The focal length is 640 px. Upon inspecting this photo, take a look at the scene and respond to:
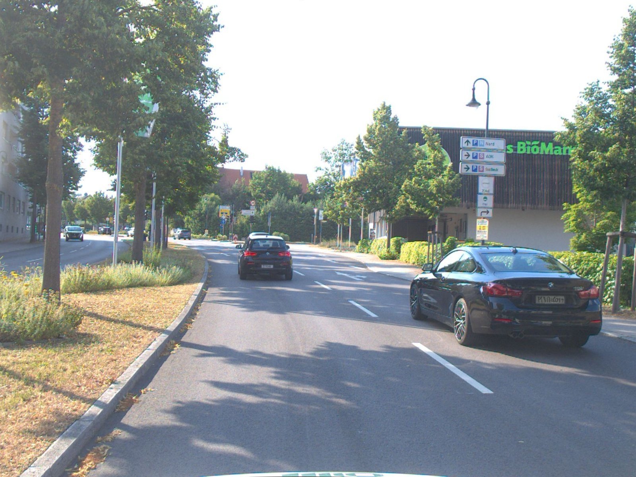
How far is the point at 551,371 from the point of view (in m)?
7.68

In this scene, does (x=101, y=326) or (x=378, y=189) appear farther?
(x=378, y=189)

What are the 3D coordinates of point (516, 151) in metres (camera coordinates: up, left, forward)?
(5.97, -14.24, 46.56)

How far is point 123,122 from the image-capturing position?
9.68 meters

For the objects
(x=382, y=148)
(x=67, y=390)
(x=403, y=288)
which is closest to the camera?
(x=67, y=390)

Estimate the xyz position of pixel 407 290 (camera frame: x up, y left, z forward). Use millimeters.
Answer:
(-1425, -2571, 18513)

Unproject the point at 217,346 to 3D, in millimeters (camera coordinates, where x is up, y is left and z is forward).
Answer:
(-1415, 1392, 8833)

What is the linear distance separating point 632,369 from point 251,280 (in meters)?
14.7

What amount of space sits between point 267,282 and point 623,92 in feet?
37.9

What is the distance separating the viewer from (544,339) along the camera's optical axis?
8324 mm

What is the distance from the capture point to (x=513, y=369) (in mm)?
7541

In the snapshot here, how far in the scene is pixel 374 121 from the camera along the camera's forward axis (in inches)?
1523

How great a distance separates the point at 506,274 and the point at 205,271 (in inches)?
649

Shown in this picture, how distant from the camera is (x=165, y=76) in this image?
1178 cm

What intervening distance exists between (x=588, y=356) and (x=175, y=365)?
5.29 metres

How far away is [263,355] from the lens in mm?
8147

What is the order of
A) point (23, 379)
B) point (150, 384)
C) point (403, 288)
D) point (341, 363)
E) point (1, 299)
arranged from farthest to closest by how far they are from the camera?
point (403, 288) → point (1, 299) → point (341, 363) → point (150, 384) → point (23, 379)

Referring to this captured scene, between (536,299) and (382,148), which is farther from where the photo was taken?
(382,148)

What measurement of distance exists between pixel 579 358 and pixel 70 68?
26.9ft

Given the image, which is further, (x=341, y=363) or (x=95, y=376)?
(x=341, y=363)

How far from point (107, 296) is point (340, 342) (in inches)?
264

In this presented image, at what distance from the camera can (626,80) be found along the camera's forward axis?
13.5m

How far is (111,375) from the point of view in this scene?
21.2 feet
